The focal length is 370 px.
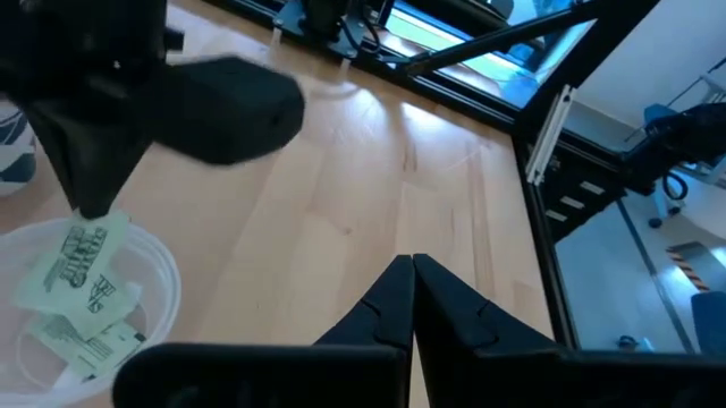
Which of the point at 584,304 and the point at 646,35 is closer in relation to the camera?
the point at 584,304

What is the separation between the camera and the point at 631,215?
2.35m

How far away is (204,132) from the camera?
5.13 inches

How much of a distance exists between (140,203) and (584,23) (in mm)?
659

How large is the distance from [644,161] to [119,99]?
2.473 feet

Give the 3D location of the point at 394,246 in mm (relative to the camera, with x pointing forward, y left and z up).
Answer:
(380, -29, -40)

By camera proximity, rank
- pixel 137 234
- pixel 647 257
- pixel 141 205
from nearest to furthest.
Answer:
pixel 137 234
pixel 141 205
pixel 647 257

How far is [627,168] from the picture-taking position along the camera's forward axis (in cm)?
63.6

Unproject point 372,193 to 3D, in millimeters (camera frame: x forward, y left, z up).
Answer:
(419, -7, 17)

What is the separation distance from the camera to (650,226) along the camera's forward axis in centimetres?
236.0

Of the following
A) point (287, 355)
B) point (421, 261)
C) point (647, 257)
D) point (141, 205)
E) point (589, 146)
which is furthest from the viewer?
point (647, 257)

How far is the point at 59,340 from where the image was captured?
0.22 m

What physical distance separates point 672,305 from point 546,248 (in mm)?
2014

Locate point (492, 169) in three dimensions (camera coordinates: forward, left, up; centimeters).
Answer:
(55.5, -19.1, 5.9)

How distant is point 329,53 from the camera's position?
0.56 m

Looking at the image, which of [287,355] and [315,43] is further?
[315,43]

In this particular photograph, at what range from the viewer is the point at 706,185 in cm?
279.0

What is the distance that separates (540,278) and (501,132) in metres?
0.31

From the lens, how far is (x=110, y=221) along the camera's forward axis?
0.23 metres

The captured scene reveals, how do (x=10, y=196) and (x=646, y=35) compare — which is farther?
(x=646, y=35)

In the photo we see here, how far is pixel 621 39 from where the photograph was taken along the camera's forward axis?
0.54 meters

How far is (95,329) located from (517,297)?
378mm

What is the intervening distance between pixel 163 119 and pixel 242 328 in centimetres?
18.3
